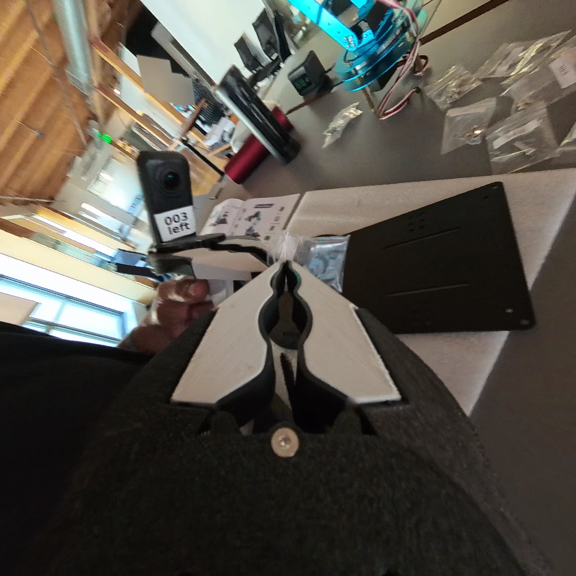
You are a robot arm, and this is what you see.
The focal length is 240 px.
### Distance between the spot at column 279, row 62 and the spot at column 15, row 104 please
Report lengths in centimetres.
470.9

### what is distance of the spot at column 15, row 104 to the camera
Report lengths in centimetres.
426.4

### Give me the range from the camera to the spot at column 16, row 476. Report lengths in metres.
0.136

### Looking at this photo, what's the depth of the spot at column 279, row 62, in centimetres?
368.5

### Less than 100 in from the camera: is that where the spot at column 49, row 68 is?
No

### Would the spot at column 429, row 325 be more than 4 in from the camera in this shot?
Yes

